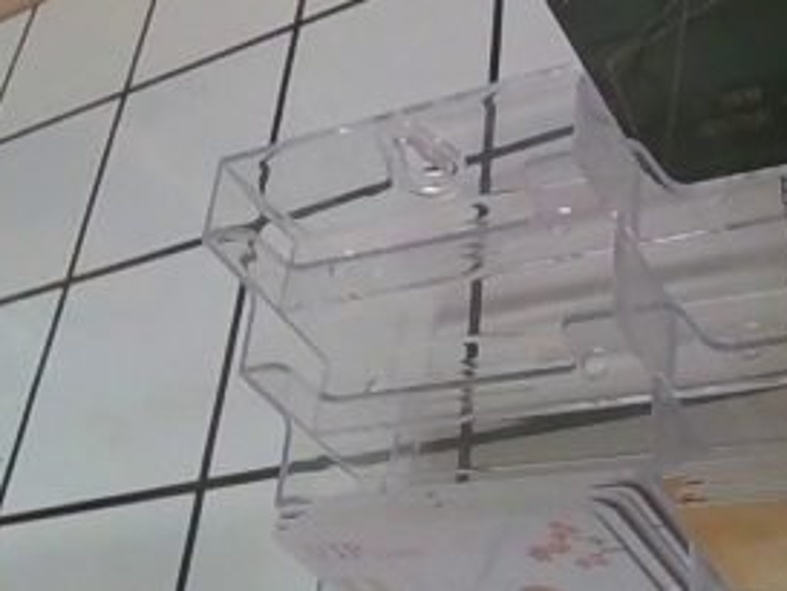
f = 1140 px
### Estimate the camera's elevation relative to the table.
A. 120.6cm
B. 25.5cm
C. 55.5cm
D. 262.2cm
B.

